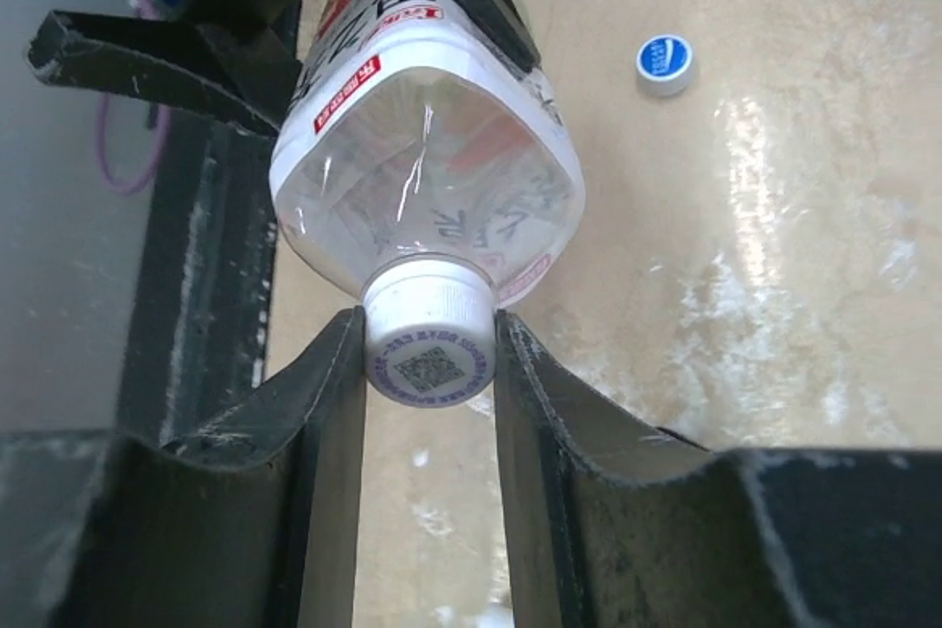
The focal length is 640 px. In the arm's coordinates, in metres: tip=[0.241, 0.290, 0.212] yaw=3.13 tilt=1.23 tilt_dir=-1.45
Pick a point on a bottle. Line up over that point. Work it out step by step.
Bottle: at (428, 180)
Spot straight below the gripper: (432, 326)
Gap right in the image ≈ 0.001 m
Gap up in the image ≈ 0.035 m
Image right, in the arm's axes = (cos(yaw), sin(yaw)) = (cos(3.13), sin(3.13)) = (-1.000, 0.012)
Image up, in the arm's axes = (-sin(yaw), cos(yaw)) = (-0.012, -1.000)
Move = gap right * image right + gap up * image up = 0.001 * (-1.000, 0.012) + 0.035 * (-0.012, -1.000) = (-0.001, -0.035) m
Goal = tip + move = (0.241, 0.290) + (-0.001, -0.035) = (0.240, 0.255) m
Distance to move = sqrt((-0.001)^2 + (-0.035)^2) = 0.035 m
Lined up before moving (within 0.02 m)? 0.035 >= 0.02, so no
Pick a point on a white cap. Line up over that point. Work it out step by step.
White cap: at (431, 309)
Spot straight below the gripper: (432, 326)
Gap right in the image ≈ 0.006 m
Gap up in the image ≈ -0.001 m
Image right, in the arm's axes = (cos(yaw), sin(yaw)) = (cos(3.13), sin(3.13)) = (-1.000, 0.012)
Image up, in the arm's axes = (-sin(yaw), cos(yaw)) = (-0.012, -1.000)
Move = gap right * image right + gap up * image up = 0.006 * (-1.000, 0.012) + (-0.001) * (-0.012, -1.000) = (-0.006, 0.001) m
Goal = tip + move = (0.241, 0.290) + (-0.006, 0.001) = (0.235, 0.291) m
Distance to move = sqrt((-0.006)^2 + 0.001^2) = 0.006 m
Lined up before moving (within 0.02 m)? 0.006 < 0.02, so yes
